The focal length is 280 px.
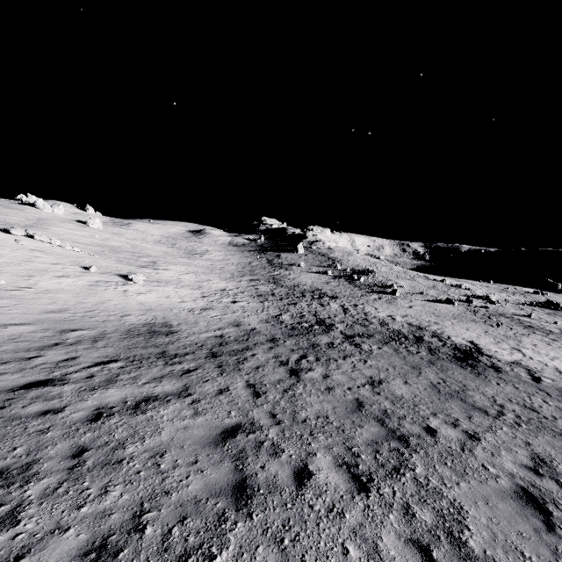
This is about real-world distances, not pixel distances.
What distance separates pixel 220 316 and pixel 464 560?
18647 millimetres

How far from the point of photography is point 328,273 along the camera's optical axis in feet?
194

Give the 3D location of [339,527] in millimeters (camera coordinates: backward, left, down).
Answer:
(-4059, -843, 3558)

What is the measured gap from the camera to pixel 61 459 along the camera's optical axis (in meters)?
4.91

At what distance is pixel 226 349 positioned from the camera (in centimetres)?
1332

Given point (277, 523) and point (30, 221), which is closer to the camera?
point (277, 523)

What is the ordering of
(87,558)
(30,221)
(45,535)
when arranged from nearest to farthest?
1. (87,558)
2. (45,535)
3. (30,221)

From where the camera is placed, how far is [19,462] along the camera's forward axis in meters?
4.75

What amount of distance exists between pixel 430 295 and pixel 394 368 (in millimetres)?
39207

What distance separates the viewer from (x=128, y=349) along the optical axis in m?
11.7

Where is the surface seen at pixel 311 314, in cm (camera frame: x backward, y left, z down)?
(-2516, -271, 303)

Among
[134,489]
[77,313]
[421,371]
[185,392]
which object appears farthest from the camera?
[77,313]

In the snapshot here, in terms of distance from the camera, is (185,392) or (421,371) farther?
(421,371)

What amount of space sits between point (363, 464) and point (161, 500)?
377 cm

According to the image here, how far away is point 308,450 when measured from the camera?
593 cm

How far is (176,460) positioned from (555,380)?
17.1 meters

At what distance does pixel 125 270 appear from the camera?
95.3ft

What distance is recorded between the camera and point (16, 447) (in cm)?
512

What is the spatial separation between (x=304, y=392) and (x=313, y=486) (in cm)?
429

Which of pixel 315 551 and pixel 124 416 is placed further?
pixel 124 416

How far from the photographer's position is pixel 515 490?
17.4 ft

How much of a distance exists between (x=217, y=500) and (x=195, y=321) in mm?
15189

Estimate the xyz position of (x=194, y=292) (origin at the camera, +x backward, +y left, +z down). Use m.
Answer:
(-28.41, 8.74, 1.20)
